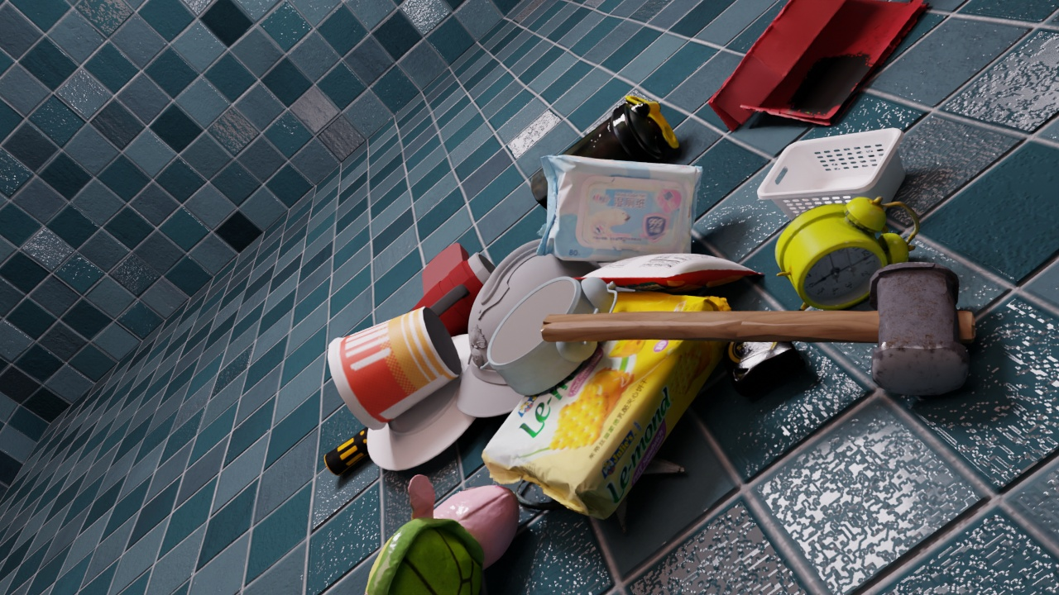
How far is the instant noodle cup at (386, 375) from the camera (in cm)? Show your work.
Edge pixels: (340, 394), (446, 329)
Real span across the view ~ 15.3 cm
Apparent span = sqrt((446 - 340)**2 + (394 - 329)**2) = 124 px
Focal length ~ 760 px
Distance = focal length * real span / apparent span = 760 * 15.3 / 124 = 93.8 cm
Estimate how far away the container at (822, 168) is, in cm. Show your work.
Edge pixels: (756, 191), (903, 164)
Real span across the view ~ 14.6 cm
Apparent span = sqrt((903 - 756)**2 + (191 - 164)**2) = 149 px
Distance = focal length * real span / apparent span = 760 * 14.6 / 149 = 74.5 cm
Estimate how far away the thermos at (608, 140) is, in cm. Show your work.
Edge pixels: (530, 182), (672, 128)
Real span across the view ~ 22.2 cm
Apparent span = sqrt((672 - 530)**2 + (182 - 128)**2) = 152 px
Distance = focal length * real span / apparent span = 760 * 22.2 / 152 = 111.0 cm
